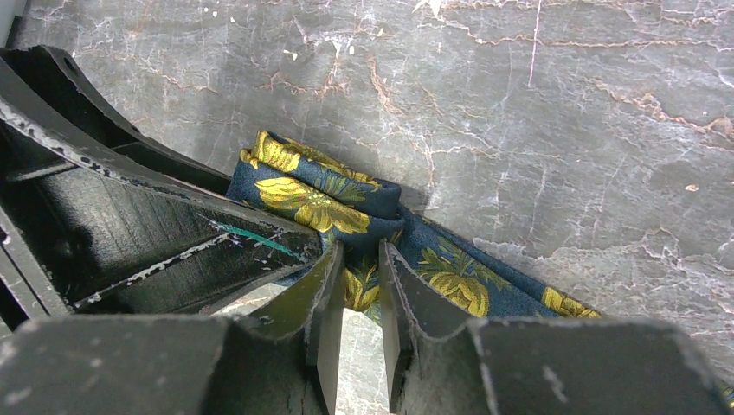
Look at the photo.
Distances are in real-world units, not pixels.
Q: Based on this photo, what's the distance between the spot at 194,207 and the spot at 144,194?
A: 0.015 m.
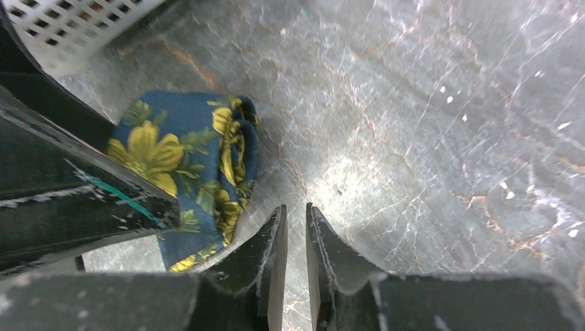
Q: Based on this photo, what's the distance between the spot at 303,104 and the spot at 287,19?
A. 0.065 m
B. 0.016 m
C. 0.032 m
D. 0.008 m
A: A
